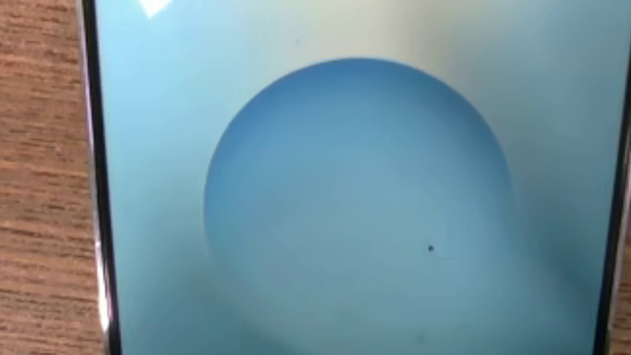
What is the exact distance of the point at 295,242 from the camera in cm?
8.1

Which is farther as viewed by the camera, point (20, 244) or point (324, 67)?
point (20, 244)

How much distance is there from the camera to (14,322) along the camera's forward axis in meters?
0.099

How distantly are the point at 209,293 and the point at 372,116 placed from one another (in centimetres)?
3.1

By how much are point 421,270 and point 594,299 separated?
0.023m

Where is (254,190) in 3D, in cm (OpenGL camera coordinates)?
(-0.8, -0.2, -8.0)

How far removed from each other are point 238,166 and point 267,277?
0.015 meters

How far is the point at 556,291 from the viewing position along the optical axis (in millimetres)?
81

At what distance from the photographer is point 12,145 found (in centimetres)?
9.3

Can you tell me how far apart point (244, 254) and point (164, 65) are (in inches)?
1.00

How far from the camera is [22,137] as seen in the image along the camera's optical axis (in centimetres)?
9.2

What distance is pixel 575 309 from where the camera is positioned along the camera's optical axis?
0.268 ft

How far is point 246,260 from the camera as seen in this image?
0.082m

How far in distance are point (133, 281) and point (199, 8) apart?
0.036 metres

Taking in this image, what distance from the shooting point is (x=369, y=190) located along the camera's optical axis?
79 millimetres

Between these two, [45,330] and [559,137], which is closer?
[559,137]

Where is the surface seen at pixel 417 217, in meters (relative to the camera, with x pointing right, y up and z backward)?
(0.013, -0.005, -0.080)

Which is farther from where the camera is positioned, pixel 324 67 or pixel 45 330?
pixel 45 330

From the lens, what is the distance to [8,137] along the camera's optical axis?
0.303 ft

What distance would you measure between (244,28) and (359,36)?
0.54 inches

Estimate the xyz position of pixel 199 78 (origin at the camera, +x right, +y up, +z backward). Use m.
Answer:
(-0.014, 0.012, -0.076)
